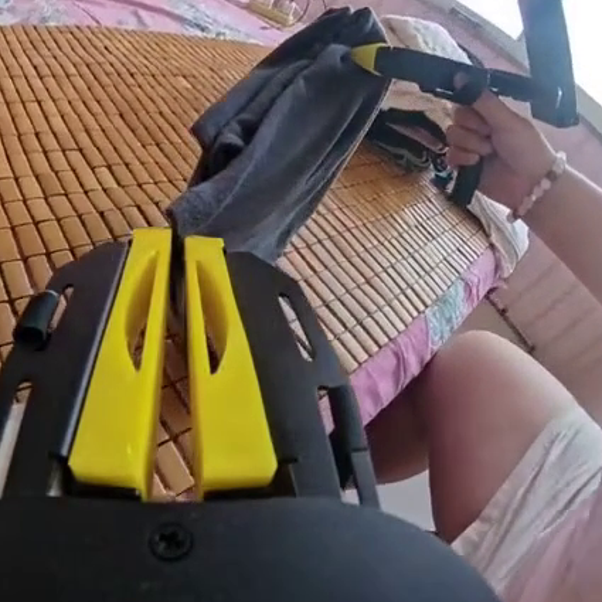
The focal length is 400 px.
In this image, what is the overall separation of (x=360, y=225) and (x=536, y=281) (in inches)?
75.08

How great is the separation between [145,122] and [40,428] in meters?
0.684

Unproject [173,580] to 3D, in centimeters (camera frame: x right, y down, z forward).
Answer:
(-1.4, 3.9, 4.7)

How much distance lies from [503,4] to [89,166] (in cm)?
254.7

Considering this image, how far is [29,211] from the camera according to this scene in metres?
0.391

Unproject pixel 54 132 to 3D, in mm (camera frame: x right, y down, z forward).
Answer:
(-364, -250, 484)

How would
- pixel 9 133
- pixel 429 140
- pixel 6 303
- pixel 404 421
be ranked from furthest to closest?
pixel 429 140 > pixel 404 421 > pixel 9 133 > pixel 6 303

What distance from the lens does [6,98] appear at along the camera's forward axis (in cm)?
46.5

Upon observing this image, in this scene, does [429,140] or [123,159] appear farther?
[429,140]

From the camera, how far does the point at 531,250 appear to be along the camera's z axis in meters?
2.128

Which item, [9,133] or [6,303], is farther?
[9,133]

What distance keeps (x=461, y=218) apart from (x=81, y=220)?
96.2 centimetres

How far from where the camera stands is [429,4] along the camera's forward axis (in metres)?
1.922

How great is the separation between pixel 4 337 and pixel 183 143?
461 millimetres

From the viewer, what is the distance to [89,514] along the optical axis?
0.163 ft

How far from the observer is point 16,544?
42 mm

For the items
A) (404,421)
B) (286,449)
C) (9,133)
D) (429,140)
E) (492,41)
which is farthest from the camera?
(492,41)

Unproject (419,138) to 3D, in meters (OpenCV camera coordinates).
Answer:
(0.310, -0.382, 0.934)

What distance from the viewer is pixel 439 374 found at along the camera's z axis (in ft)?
2.172

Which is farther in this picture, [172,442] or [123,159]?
[123,159]

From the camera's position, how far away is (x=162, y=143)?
0.601 meters

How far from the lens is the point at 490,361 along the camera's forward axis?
0.619 metres

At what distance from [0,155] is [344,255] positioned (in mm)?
555
